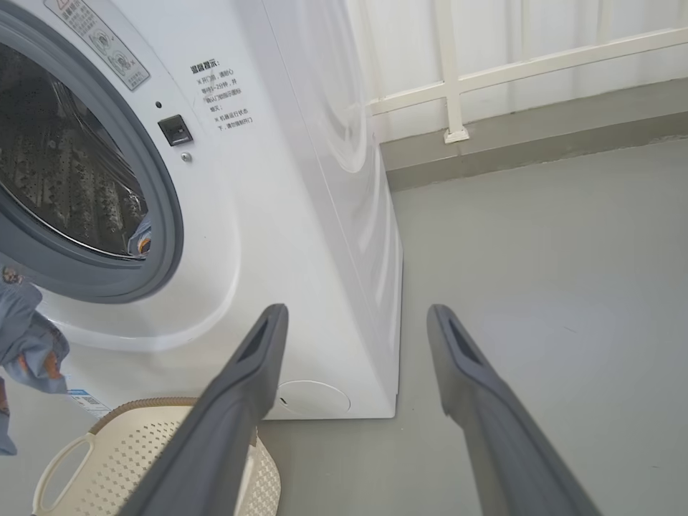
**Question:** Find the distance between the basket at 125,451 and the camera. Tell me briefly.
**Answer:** In camera coordinates, the basket at 125,451 has a depth of 0.493 m.

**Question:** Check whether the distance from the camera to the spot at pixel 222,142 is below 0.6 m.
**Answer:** Yes.

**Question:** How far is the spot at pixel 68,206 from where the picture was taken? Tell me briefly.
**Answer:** In this image, the depth of the spot at pixel 68,206 is roughly 0.520 m.

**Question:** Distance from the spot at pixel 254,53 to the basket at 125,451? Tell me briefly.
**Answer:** The basket at 125,451 and the spot at pixel 254,53 are 0.555 m apart.

